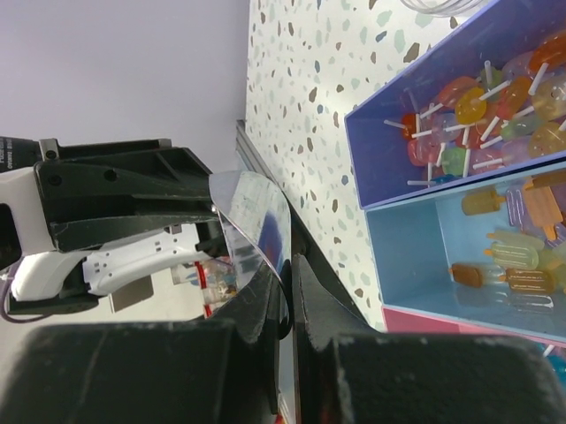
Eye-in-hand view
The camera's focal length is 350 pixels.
Can you see whether the spot at <498, 223> or the spot at <187, 125> is farther from the camera?
a) the spot at <187, 125> b) the spot at <498, 223>
=> a)
Distance of the spot at <333, 91> from the lens?
a) 227 mm b) 408 mm
=> b)
Distance of the spot at <430, 39> from the lens?
a) 536 mm b) 267 mm
=> b)
So how far away from us is the spot at <101, 176> in this picture?
a) 469 mm b) 219 mm
=> b)
Depth estimate for the spot at <151, 119>, please.
a) 707 mm b) 1501 mm
=> a)
Where along the depth axis is the spot at <493, 244>, counting from the camera?
a) 237 mm b) 125 mm
=> a)
In the actual world, the spot at <333, 91> is how far from the spot at <101, 176>?
a) 283 mm b) 461 mm
=> a)
